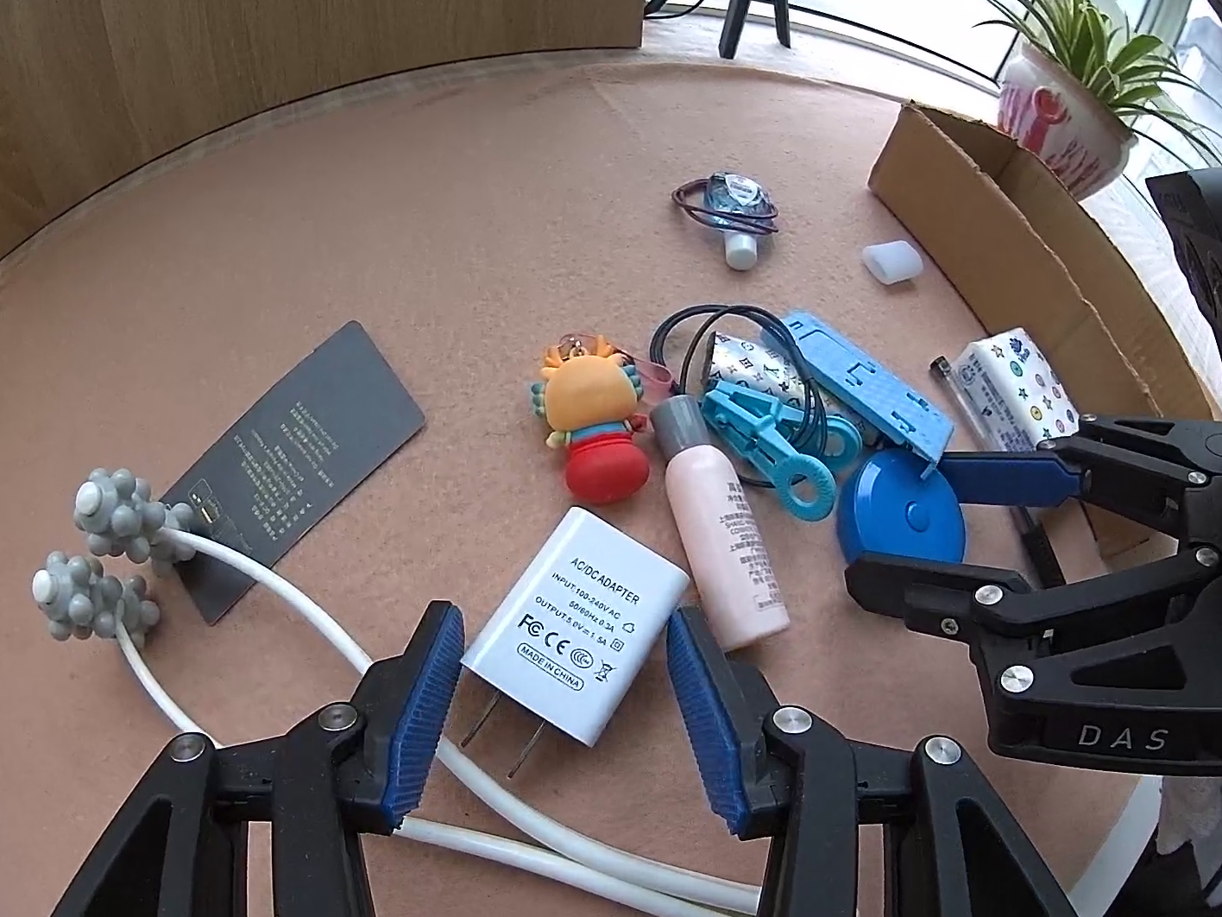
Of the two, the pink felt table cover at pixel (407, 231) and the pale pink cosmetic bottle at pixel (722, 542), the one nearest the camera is the pale pink cosmetic bottle.
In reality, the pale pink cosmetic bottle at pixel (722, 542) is 2.0 centimeters wide.
